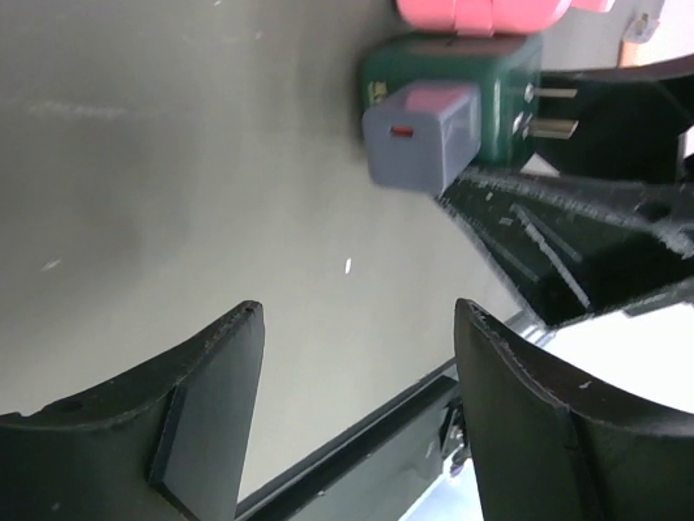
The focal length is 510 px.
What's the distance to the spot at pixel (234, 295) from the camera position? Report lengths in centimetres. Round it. Looks like 20 cm.
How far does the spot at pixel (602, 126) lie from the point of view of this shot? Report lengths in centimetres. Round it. 22 cm, roughly.
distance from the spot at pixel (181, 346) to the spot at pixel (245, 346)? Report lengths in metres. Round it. Looks like 0.02 m.
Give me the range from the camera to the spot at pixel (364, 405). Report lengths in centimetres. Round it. 33 cm, roughly.
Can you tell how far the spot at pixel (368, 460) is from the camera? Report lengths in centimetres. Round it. 36 cm or so.
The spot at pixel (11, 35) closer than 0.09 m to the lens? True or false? false
